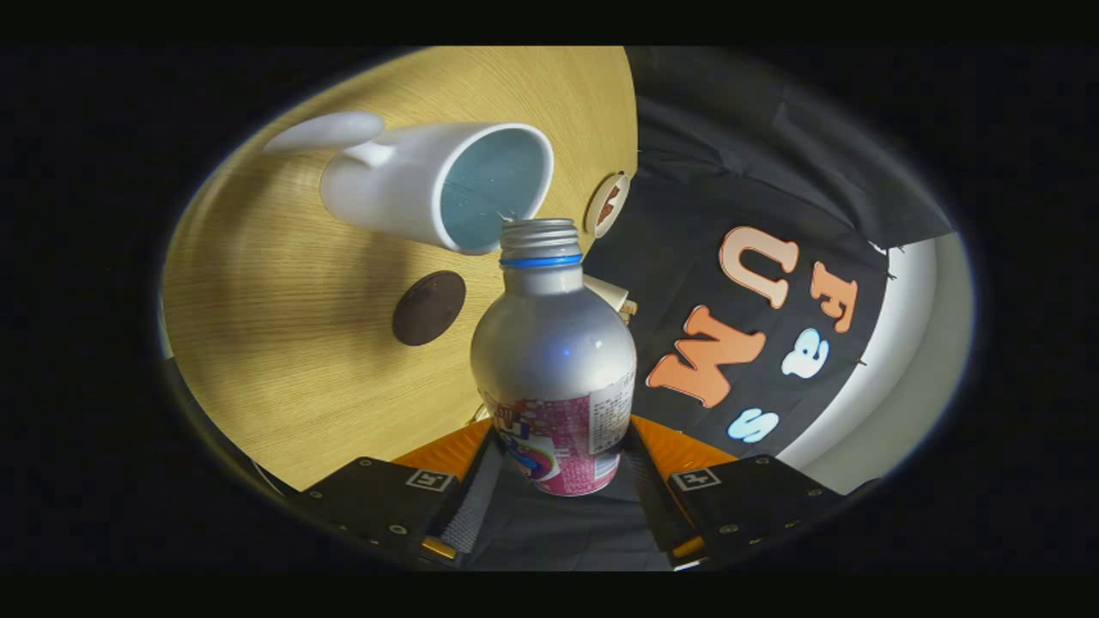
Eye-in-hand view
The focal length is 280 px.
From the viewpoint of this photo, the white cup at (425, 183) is 8 centimetres away.
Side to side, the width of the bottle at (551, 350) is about 6 centimetres.
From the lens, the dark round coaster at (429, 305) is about 29 centimetres away.
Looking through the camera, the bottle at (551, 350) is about 9 centimetres away.
